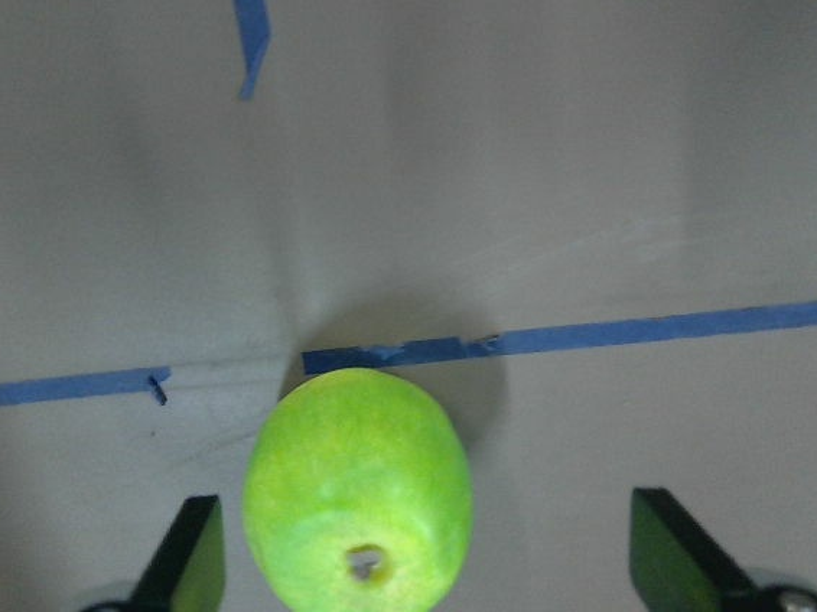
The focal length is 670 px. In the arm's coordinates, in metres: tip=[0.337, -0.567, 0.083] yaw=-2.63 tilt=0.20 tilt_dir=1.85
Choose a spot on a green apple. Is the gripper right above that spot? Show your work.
Green apple: at (358, 485)
Spot straight below the gripper: (415, 347)
Error right in the picture ≈ -0.017 m
Error up in the picture ≈ -0.019 m
Picture right, in the arm's axes = (cos(yaw), sin(yaw)) = (cos(-2.63), sin(-2.63)) = (-0.872, -0.490)
Picture up, in the arm's axes = (-sin(yaw), cos(yaw)) = (0.490, -0.872)
Move = error right * picture right + error up * picture up = -0.017 * (-0.872, -0.490) + (-0.019) * (0.490, -0.872) = (0.006, 0.025) m
New position = tip + move = (0.337, -0.567) + (0.006, 0.025) = (0.343, -0.542) m
Length of the move = sqrt(0.006^2 + 0.025^2) = 0.026 m
Lined up (within 0.02 m)? 0.026 >= 0.02, so no
